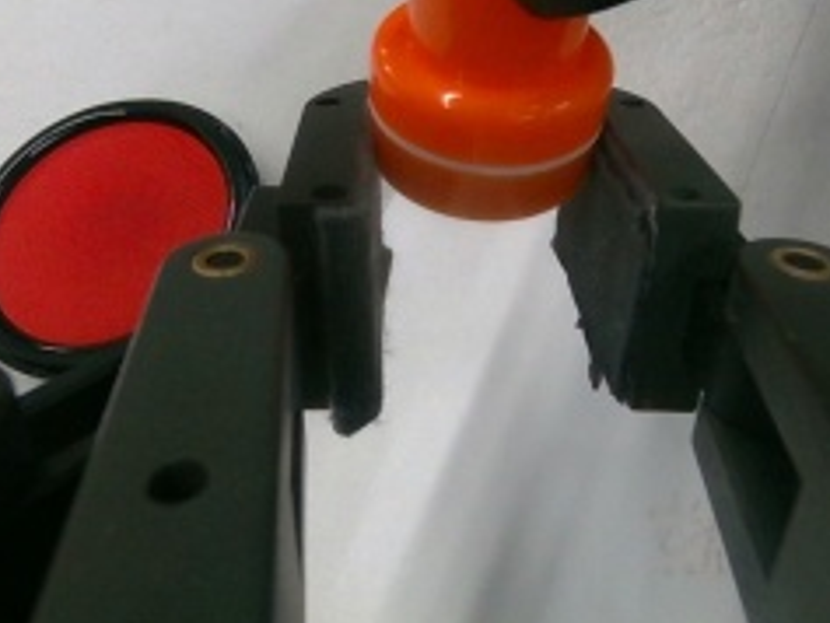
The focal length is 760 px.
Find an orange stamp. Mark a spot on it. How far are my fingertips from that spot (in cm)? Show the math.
Where the fingertips would meet: at (454, 188), depth ≈ 10.8 cm
Orange stamp: at (485, 117), depth ≈ 8.3 cm
Forward = object depth - fingertip depth = 8.3 - 10.8 = -2.5 cm
Right of the fingertips ≈ 0.2 cm
Down from the fingertips ≈ -0.7 cm
Distance = √(forward² + right² + down²) = √((-2.5)² + 0.2² + (-0.7)²) = 2.6 cm
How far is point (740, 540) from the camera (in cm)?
7.4
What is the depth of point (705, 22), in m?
0.190
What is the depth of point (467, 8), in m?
0.077
